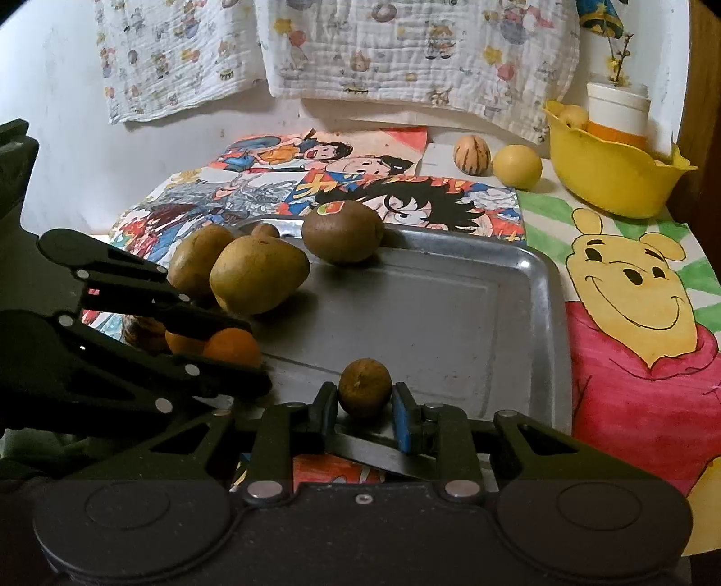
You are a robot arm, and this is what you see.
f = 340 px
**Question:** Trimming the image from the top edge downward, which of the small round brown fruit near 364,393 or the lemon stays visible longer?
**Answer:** The small round brown fruit

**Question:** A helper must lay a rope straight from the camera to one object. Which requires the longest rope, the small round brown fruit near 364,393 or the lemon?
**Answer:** The lemon

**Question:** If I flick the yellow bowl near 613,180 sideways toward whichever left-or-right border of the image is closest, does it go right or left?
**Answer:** Right

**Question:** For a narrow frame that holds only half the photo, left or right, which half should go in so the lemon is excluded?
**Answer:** Left

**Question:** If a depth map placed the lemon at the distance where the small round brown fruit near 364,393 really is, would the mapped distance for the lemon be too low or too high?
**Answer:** Too low

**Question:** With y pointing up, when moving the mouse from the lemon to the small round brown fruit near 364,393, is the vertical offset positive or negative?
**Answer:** Negative

